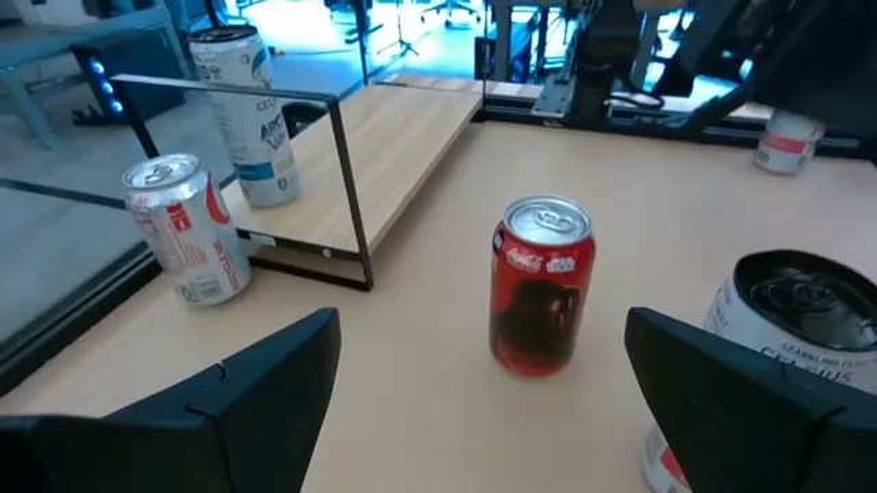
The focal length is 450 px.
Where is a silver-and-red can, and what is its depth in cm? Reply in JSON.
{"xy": [174, 200], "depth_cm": 33.9}
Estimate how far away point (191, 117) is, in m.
3.47
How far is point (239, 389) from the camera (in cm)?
6.6
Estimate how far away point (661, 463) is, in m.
0.26
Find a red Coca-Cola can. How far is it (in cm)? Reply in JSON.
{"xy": [543, 237], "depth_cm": 27.1}
